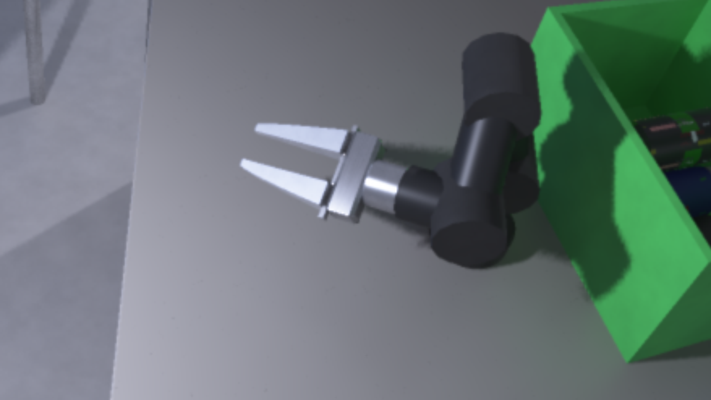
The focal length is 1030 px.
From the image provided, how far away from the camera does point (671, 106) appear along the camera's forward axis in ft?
4.688

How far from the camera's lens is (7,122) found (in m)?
2.028

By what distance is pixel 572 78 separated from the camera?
121.1 centimetres

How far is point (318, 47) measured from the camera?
1.428 metres

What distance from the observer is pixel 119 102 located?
2.108 m

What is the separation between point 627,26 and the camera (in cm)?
130.4

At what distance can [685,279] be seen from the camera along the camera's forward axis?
3.538 feet

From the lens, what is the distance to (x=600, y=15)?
126.3 centimetres
